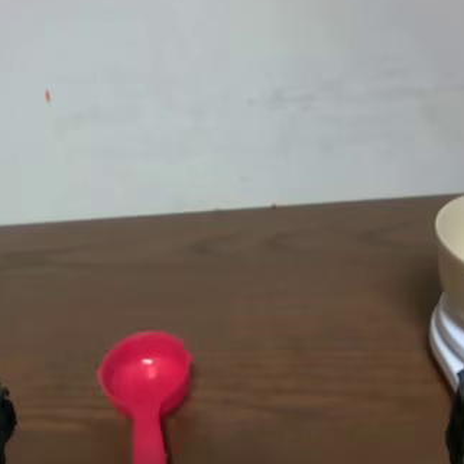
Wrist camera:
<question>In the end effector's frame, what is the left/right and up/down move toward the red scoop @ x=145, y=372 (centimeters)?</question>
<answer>left: 6.7, down: 17.4</answer>
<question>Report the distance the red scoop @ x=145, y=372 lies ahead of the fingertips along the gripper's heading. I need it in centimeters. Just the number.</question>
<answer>20.5</answer>
